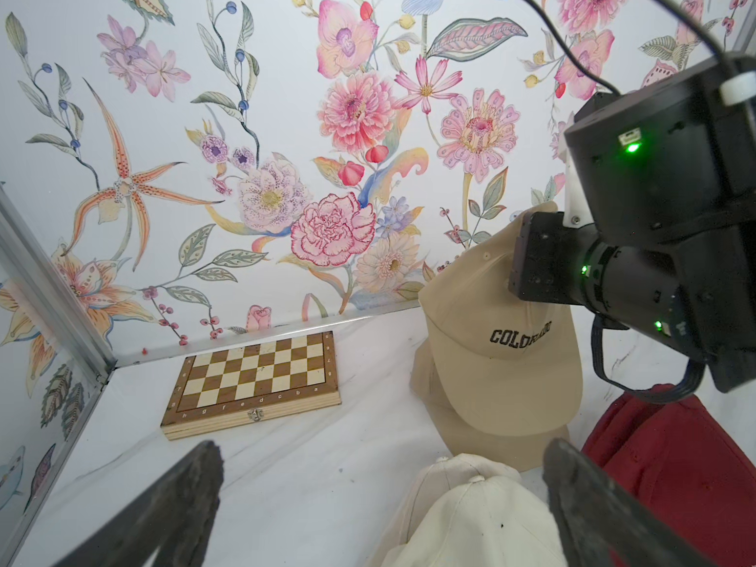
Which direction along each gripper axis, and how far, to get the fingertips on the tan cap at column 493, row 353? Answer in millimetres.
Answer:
right 115 mm, down 140 mm and forward 212 mm
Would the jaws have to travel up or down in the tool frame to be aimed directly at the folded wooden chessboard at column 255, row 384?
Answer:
down
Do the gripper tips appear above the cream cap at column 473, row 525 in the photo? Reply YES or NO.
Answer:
YES
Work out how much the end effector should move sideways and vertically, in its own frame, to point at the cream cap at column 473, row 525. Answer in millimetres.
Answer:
right 69 mm and down 189 mm
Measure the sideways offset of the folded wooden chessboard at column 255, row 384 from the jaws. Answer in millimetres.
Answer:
left 189 mm
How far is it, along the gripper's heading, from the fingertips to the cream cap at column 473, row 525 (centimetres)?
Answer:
8 cm
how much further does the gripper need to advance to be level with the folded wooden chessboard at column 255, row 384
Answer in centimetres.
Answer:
30 cm
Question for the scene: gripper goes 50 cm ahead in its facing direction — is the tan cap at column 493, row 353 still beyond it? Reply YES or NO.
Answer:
NO
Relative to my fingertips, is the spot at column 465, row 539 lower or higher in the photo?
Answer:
lower
